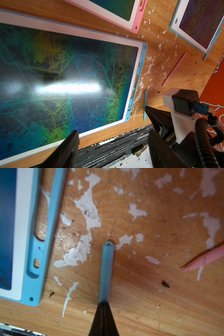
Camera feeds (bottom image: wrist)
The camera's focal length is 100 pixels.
Question: Find the gripper displacement, left-right and up-down in the camera view, that aligns it with the pink stylus seen at 215,253. Roughly is fine.
Answer: Right by 3in, then up by 2in

Question: In the robot's wrist image, does the tool tip move up or down to aim at the thin blue stylus seen at 106,273?
Answer: Up

